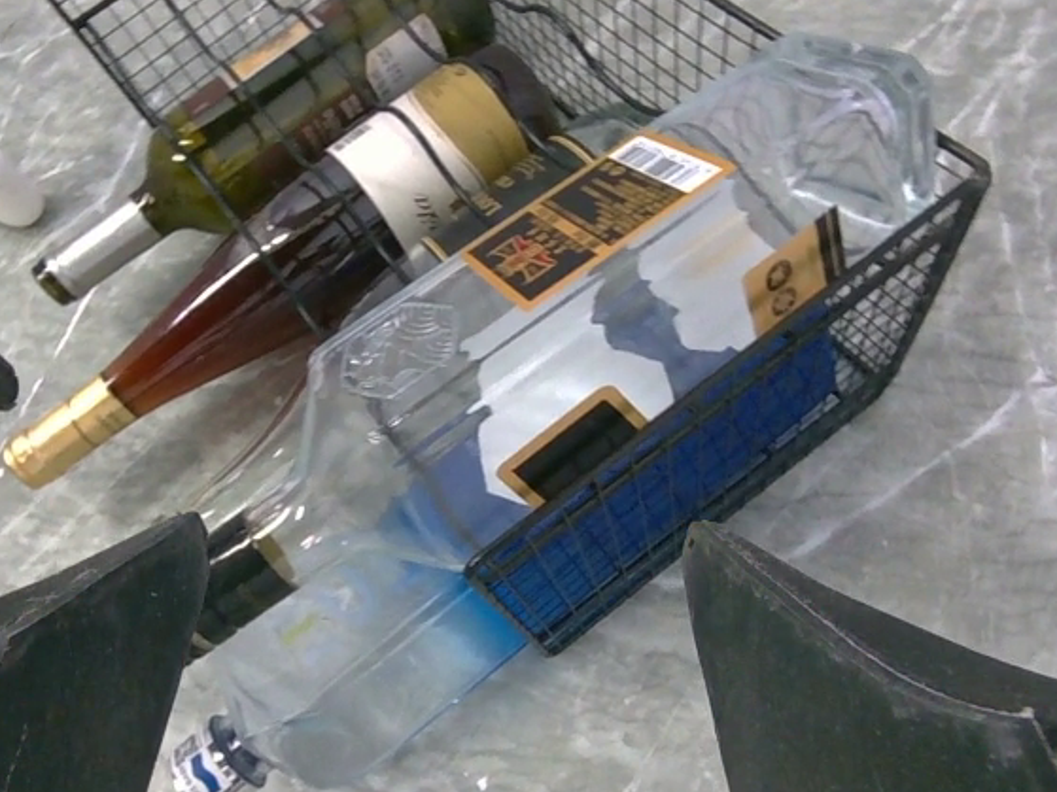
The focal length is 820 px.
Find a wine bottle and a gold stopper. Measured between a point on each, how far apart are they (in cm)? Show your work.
Wine bottle: pixel (371, 199), depth ≈ 39.2 cm
Gold stopper: pixel (93, 416), depth ≈ 40.1 cm
Gap in the image plane ≈ 17.2 cm
Depth gap = 40.1 - 39.2 = 0.9 cm
Straight-line distance = √(gap in the image plane² + depth gap²) = √(17.2² + 0.9²) = 17.2 cm
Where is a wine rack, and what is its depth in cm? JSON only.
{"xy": [626, 44], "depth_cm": 48.3}
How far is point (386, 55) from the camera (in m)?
0.437
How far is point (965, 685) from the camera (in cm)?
7.2
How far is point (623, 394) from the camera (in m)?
0.236
